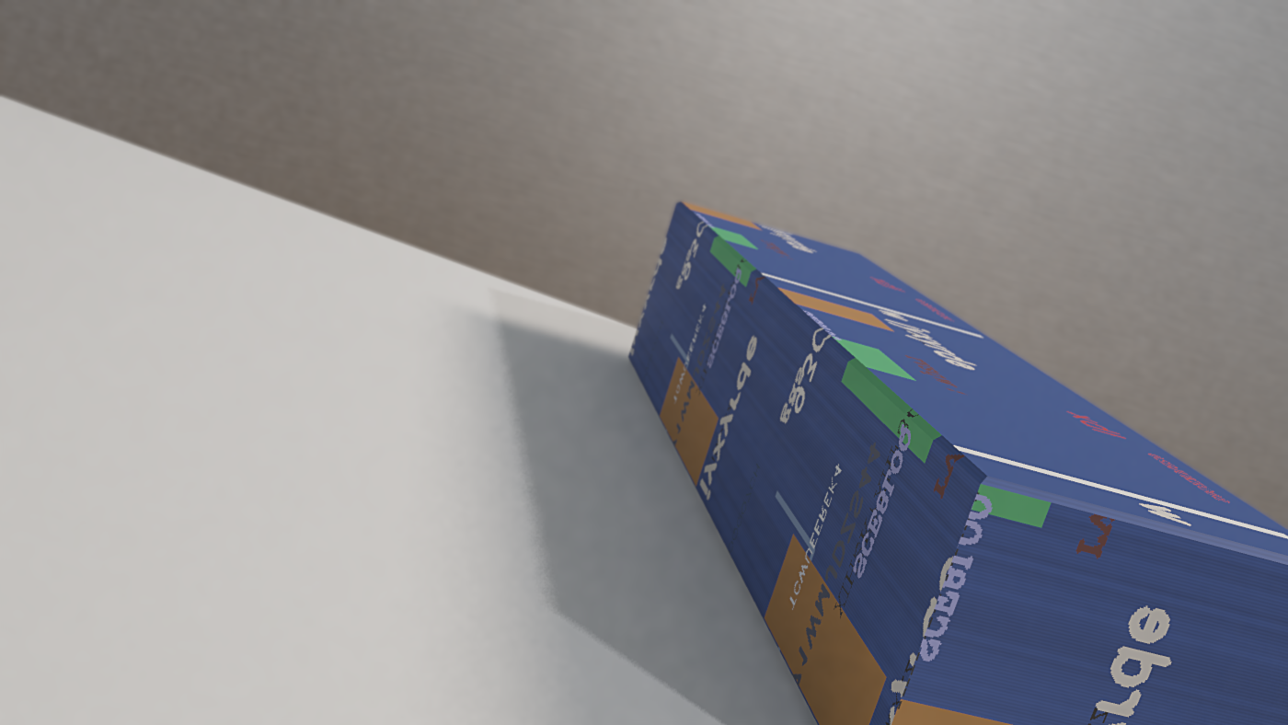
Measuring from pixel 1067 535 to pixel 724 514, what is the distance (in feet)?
0.289

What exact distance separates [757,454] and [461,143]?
8.917ft

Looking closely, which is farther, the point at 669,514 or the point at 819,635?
the point at 669,514

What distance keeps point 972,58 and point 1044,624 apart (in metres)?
2.880

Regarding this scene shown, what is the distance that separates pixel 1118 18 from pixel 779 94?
68.4cm

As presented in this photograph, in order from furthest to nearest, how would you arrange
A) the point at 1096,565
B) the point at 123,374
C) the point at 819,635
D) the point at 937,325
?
the point at 937,325 → the point at 123,374 → the point at 819,635 → the point at 1096,565

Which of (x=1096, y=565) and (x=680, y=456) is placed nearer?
(x=1096, y=565)

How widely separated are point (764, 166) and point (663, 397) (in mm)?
2668

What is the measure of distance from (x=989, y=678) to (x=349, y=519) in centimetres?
8.6

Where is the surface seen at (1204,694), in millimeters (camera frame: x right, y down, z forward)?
(61, 36, 160)

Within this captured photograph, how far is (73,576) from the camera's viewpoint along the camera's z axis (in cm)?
15.6

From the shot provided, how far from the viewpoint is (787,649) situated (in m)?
0.192

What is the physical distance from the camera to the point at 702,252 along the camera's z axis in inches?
11.74

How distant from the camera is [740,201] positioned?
9.641ft

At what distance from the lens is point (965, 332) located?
0.855 feet

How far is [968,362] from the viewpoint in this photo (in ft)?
0.741

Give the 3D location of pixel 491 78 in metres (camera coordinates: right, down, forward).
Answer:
(-0.295, -0.551, 2.857)

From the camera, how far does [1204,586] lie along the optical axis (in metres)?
0.156

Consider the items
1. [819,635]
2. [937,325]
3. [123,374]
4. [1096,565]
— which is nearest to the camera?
[1096,565]

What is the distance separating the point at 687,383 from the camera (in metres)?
0.281

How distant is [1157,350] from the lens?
306.0 centimetres

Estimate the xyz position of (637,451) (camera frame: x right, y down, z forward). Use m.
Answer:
(-0.001, 0.016, 0.271)
